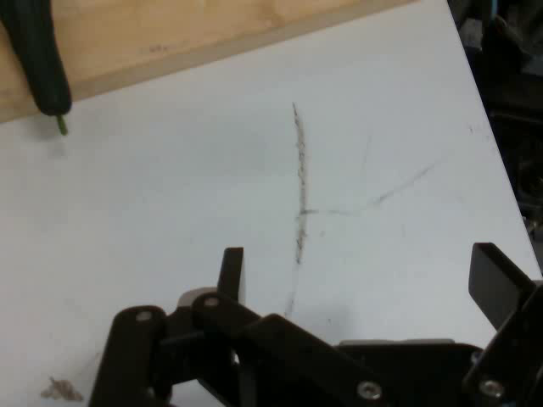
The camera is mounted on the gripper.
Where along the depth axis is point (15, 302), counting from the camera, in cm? 27.2 cm
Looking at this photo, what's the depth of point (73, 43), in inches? 12.1 in
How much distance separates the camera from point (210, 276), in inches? 11.1 in
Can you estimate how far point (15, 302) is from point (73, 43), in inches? 6.0 in
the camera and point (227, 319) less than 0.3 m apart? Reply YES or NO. YES
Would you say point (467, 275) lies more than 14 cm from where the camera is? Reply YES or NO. YES
